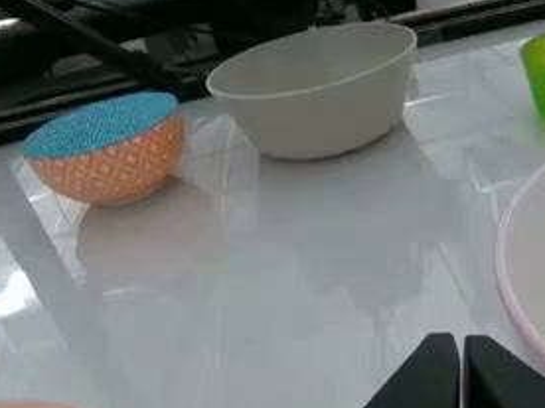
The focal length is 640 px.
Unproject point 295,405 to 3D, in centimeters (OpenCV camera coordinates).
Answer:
(1.0, 8.8, 27.5)

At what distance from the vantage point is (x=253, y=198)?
1.616 feet

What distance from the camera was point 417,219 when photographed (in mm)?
397

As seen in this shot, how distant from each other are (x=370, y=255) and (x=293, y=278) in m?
0.048

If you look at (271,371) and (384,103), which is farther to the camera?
(384,103)

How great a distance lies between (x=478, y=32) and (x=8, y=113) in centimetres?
56.8

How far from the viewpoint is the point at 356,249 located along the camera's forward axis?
38.6 cm

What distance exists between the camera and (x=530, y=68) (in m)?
0.467

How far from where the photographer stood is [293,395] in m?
0.281

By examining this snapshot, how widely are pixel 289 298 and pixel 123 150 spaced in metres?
0.205

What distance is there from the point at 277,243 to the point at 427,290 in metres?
0.122

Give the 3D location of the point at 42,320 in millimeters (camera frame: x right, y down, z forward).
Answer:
(-138, 73, 417)

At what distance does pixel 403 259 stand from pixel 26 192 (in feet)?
1.322

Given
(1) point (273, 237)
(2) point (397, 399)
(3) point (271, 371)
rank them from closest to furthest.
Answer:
(2) point (397, 399)
(3) point (271, 371)
(1) point (273, 237)

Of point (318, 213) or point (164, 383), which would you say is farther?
point (318, 213)

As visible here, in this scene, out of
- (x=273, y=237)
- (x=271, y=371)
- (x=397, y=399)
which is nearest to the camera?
(x=397, y=399)

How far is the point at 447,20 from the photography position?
768 mm

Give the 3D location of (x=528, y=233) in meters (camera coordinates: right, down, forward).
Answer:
(0.081, 0.009, 0.193)

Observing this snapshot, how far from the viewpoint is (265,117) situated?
0.494 m

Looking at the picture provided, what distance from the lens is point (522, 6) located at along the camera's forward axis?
2.531 feet

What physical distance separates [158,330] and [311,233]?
0.114 m

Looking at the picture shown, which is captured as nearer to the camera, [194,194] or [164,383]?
[164,383]

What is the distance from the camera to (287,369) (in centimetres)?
29.9
